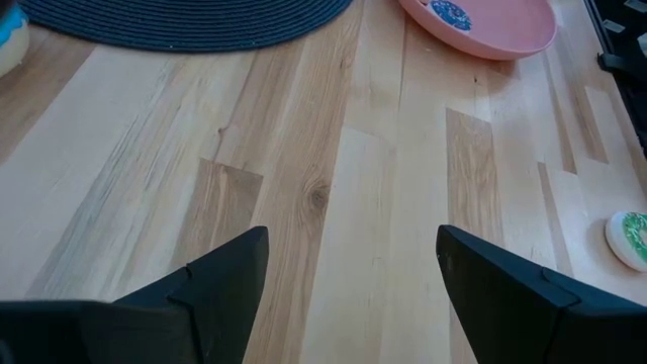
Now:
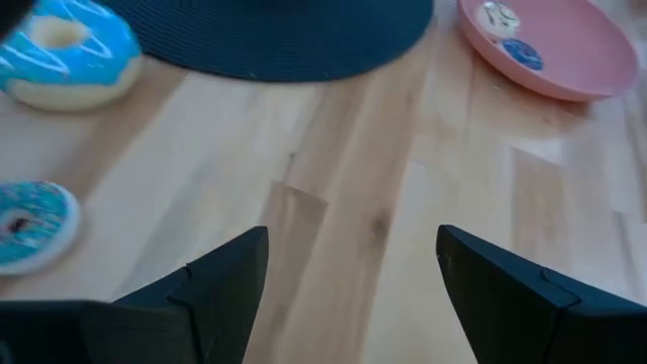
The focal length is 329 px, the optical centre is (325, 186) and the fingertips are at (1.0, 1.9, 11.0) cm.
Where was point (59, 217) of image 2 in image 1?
out of view
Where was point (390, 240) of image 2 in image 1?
[328, 210]
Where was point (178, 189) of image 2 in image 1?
[93, 174]
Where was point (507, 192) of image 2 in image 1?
[442, 153]
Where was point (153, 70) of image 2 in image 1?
[50, 44]
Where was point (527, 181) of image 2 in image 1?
[459, 140]
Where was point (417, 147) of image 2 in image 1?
[352, 113]
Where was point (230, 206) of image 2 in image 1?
[156, 188]
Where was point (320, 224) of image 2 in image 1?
[256, 200]
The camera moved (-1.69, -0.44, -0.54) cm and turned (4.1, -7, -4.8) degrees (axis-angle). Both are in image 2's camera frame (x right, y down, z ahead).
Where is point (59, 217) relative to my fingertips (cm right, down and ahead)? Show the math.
Match in image 1: out of view, so can't triangulate
Estimated depth ≈ 17.2 cm
Right of the camera ≈ -14.1 cm
Down from the camera ≈ 1.6 cm
Offset = (right, down, depth) − fingertips = (-14.1, 1.6, 17.2) − (1.0, 1.9, 11.0) = (-15.1, -0.3, 6.2) cm
Is that point where the fingertips would close? no
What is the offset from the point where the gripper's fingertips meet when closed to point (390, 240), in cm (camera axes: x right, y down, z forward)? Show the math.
Match in image 1: (328, 210)
Lens distortion: small
Without the rotation = (328, 210) rotated by (-4.1, 7, 4.8) degrees = (366, 236)
Parallax in x = 366 − 390 = -24 px
Pixels from centre = 366 − 325 = 41 px
Depth = (focal length × move right − pixels from centre × move ahead) / parallax = (329 × (-1.69) − 41 × (-0.54)) / (-24) = (-556.01 − (-22.14)) / (-24) = -533.87 / (-24) = 22.2 cm
Right of the camera = (x − centre x) × depth / focal length = (390 − 325) × 22.2 / 329 = 4.4 cm
Down from the camera = (y − centre y) × depth / focal length = (240 − 186) × 22.2 / 329 = 3.6 cm
Offset = (right, down, depth) − fingertips = (4.4, 3.6, 22.2) − (1.0, 1.9, 11.0) = (3.4, 1.7, 11.2) cm
Is that point where the fingertips would close? no
